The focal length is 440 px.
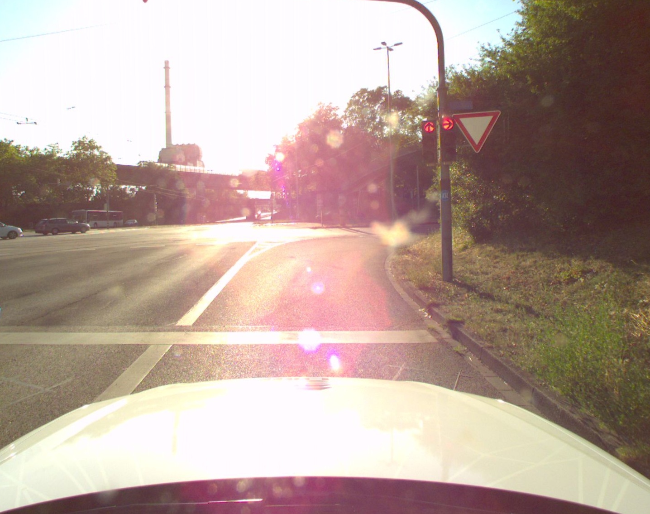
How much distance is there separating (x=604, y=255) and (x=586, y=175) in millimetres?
2421

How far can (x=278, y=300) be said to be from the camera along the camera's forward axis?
296 inches

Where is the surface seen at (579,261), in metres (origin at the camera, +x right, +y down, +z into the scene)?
(4.17, 0.04, 7.75)

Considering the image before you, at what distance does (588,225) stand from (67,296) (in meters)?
9.76

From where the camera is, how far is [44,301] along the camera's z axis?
746cm

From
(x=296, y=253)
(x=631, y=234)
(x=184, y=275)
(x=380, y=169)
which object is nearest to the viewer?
(x=631, y=234)

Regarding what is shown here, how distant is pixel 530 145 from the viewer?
9.64 meters

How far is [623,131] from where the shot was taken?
8.36 m

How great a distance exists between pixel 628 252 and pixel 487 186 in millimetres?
4197

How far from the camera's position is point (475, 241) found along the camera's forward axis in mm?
12523

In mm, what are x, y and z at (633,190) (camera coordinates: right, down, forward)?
(5211, -1154, 7913)

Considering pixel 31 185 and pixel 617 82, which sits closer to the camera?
pixel 617 82

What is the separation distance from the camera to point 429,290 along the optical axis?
24.9 feet

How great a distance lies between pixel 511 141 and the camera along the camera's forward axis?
957 centimetres

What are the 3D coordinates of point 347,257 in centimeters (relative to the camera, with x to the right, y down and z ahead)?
(65, -3, 1424)

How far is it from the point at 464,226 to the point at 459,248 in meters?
1.01

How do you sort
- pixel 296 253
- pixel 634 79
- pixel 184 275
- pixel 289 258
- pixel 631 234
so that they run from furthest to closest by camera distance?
pixel 296 253 → pixel 289 258 → pixel 184 275 → pixel 634 79 → pixel 631 234

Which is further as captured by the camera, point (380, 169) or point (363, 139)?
point (363, 139)

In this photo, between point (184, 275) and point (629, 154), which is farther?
point (184, 275)

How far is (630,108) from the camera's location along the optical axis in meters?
8.62

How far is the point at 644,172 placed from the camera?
26.8ft

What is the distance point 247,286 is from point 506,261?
531cm

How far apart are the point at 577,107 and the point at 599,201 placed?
1.93m
